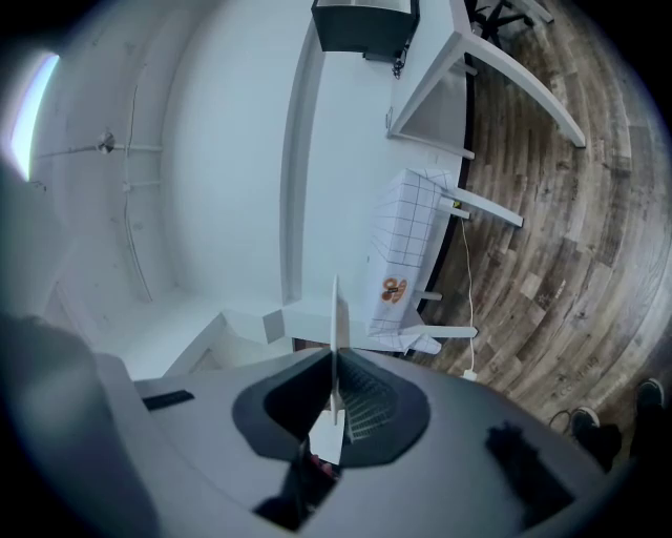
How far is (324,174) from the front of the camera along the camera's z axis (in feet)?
3.549

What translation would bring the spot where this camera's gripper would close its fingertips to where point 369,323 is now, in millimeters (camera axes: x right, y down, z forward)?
(171, 234, 690)

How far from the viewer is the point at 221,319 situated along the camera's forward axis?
1368mm

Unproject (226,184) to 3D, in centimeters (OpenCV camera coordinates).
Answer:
(-89.3, -67.3, 103.1)

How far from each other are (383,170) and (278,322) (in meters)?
1.610

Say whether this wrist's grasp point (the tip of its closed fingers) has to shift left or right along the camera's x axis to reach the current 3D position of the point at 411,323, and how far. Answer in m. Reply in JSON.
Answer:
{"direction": "right", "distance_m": 0.450}

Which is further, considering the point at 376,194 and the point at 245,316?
the point at 245,316

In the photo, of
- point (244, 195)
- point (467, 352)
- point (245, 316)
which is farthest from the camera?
point (245, 316)

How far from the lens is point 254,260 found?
4.189ft

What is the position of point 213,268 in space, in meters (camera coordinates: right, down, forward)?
(-1.251, 0.001, 1.363)

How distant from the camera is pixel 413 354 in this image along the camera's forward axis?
1.679 metres

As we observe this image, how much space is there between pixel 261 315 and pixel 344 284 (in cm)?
80.8

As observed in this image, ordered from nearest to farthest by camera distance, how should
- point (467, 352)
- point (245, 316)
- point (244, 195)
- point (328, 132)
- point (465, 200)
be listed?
point (465, 200) < point (467, 352) < point (328, 132) < point (244, 195) < point (245, 316)

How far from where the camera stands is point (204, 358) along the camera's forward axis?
202.5 centimetres

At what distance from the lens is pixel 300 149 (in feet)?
3.316

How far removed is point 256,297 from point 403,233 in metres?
1.427

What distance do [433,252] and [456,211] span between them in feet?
1.335

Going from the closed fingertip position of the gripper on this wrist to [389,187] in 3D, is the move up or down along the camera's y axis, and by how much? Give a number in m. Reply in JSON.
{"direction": "up", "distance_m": 0.472}

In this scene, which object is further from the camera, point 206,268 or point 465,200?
point 206,268

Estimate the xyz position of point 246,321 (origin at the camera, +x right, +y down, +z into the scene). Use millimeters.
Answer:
(-880, 507, 1363)

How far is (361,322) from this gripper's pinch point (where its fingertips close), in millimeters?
1387

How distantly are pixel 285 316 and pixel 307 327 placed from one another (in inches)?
9.54

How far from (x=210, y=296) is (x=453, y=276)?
8.016ft

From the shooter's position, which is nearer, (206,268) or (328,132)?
(328,132)

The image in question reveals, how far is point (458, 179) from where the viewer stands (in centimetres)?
99.8

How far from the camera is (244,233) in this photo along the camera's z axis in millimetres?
1189

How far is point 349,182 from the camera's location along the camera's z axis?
1.093 m
